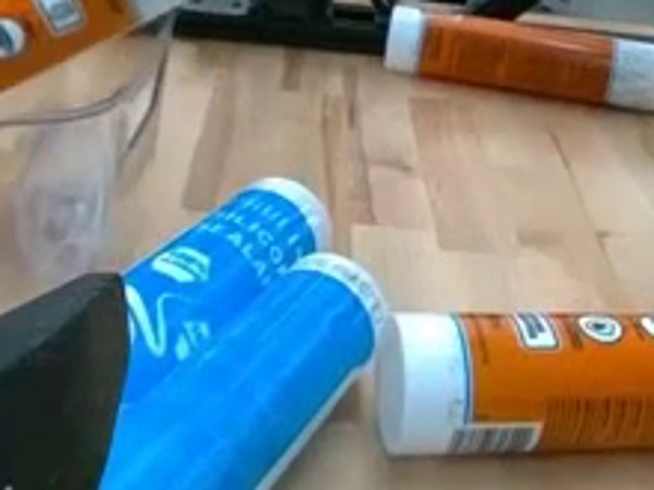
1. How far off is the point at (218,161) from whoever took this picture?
54.1cm
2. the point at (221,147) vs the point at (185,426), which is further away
The point at (221,147)
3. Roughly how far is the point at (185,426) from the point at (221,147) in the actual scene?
29.4cm
